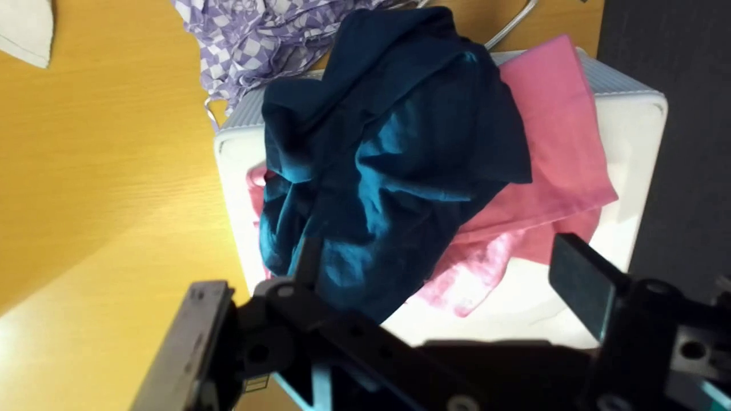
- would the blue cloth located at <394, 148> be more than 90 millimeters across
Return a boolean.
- True
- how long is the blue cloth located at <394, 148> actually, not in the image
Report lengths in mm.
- 223 millimeters
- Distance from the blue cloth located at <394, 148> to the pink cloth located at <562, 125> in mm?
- 124 millimeters
